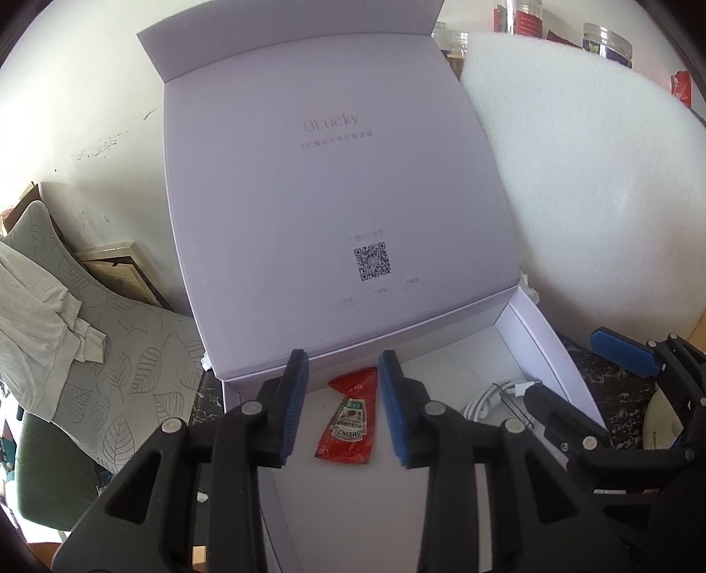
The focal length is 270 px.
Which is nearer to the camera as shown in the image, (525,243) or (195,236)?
(195,236)

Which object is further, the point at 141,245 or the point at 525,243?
the point at 141,245

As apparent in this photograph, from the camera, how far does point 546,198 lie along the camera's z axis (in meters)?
0.149

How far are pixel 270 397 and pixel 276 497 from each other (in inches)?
4.86

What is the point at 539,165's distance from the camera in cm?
14.2

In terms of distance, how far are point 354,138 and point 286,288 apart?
0.326 feet

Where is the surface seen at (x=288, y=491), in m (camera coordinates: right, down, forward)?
(-0.039, 0.146, 0.146)

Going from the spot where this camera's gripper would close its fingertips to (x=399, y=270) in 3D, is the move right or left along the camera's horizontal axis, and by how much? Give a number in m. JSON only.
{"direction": "right", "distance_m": 0.032}

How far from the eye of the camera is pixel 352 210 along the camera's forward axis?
151 millimetres

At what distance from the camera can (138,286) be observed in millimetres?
603

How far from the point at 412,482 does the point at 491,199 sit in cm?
20.3

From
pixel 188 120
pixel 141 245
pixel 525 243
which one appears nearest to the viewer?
pixel 188 120

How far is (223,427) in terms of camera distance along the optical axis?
2.60 inches

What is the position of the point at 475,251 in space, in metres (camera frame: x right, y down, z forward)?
(0.087, -0.021, 0.163)

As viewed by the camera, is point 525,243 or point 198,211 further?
point 525,243

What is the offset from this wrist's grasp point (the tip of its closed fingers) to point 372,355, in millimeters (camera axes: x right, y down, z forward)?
(19, 12, 43)

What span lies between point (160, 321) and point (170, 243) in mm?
218

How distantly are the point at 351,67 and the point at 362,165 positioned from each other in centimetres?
8.1

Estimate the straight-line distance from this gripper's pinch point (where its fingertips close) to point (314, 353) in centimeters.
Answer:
3.0

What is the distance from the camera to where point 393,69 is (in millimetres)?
148

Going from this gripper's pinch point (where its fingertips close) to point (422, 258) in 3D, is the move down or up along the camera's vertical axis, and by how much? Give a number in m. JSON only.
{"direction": "up", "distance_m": 0.050}

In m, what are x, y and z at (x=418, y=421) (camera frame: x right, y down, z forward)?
(0.023, 0.042, 0.073)

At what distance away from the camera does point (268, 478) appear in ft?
0.480

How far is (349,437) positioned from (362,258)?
12.1 centimetres

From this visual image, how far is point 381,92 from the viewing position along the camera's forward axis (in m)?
0.148

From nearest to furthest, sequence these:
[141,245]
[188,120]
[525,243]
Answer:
[188,120] < [525,243] < [141,245]

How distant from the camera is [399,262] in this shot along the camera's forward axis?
156 millimetres
